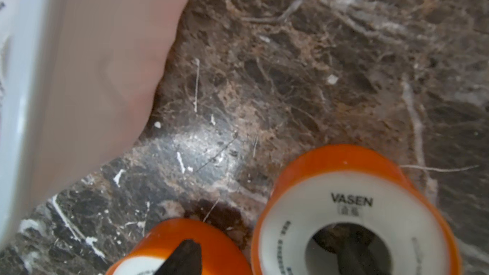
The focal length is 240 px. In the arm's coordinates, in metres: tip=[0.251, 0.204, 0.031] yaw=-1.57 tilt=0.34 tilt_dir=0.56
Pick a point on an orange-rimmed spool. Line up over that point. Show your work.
Orange-rimmed spool: at (354, 197)
Spot straight below the gripper: (271, 250)
Error right in the image ≈ 0.029 m
Error up in the image ≈ 0.028 m
Image right, in the arm's axes = (cos(yaw), sin(yaw)) = (cos(-1.57), sin(-1.57)) = (0.001, -1.000)
Image up, in the arm's axes = (-sin(yaw), cos(yaw)) = (1.000, 0.001)
Move = error right × image right + error up × image up = 0.029 × (0.001, -1.000) + 0.028 × (1.000, 0.001) = (0.028, -0.029) m
Target = tip + move = (0.251, 0.204) + (0.028, -0.029) = (0.279, 0.175) m
Length of the move = √(0.028² + (-0.029)²) = 0.040 m
Lined up before the move (within 0.02 m)? 0.040 ≥ 0.02, so no
